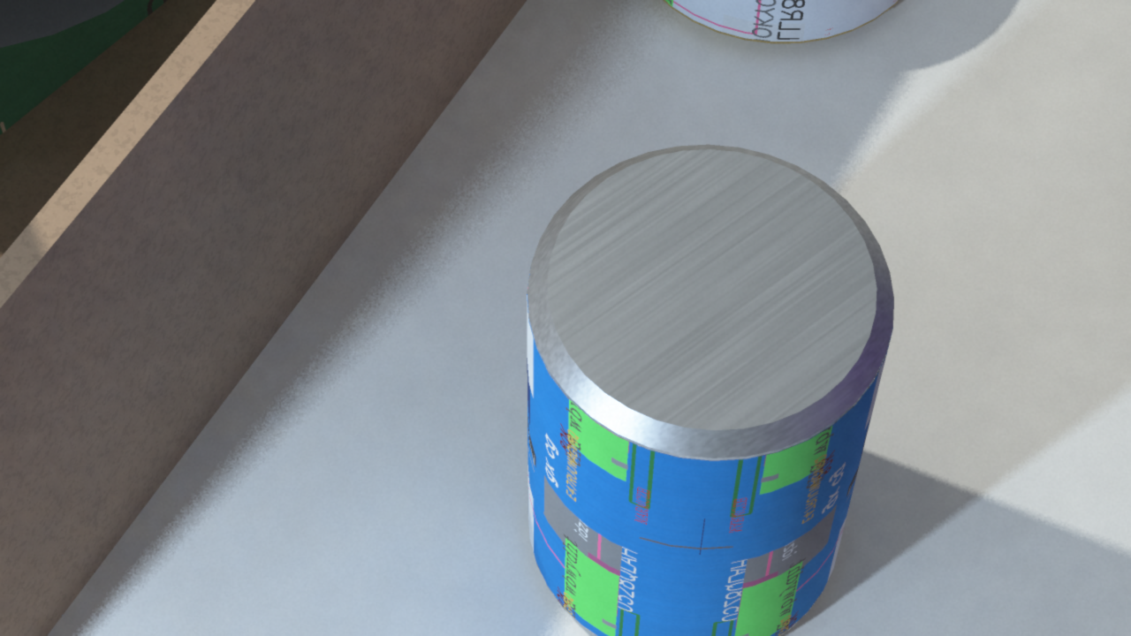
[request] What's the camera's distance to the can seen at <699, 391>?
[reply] 18.7 inches.
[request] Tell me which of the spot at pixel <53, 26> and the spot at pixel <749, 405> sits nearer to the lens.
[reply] The spot at pixel <749, 405>.
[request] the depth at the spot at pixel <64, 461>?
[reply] 20.9 inches.
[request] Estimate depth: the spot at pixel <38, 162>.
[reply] 24.8 inches.
